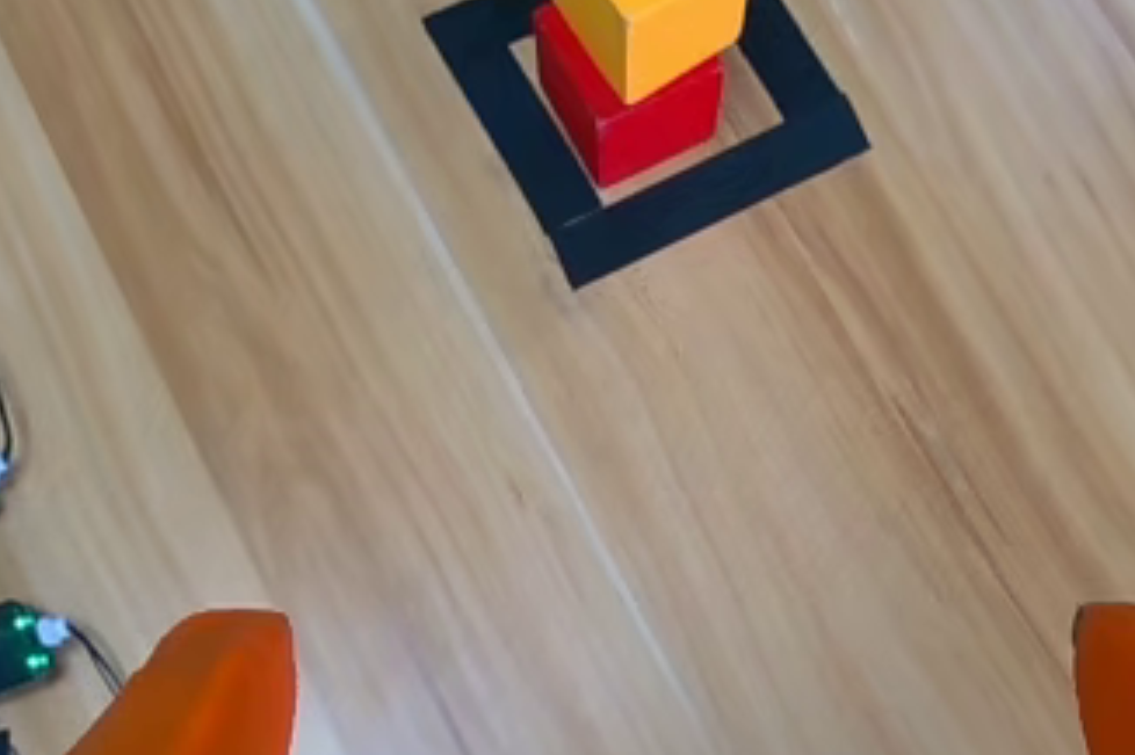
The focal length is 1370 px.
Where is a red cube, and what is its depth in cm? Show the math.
Location: (621, 140)
Endpoints: (541, 84), (707, 136)
Apparent span = √((707 - 541)² + (136 - 84)²) = 174 px
Physical span ≈ 5.2 cm
Depth = focal length · physical span / apparent span = 1370 · 5.2 / 174 = 40.9 cm
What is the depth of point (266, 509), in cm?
39.2
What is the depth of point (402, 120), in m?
0.41
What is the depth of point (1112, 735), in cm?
13.6
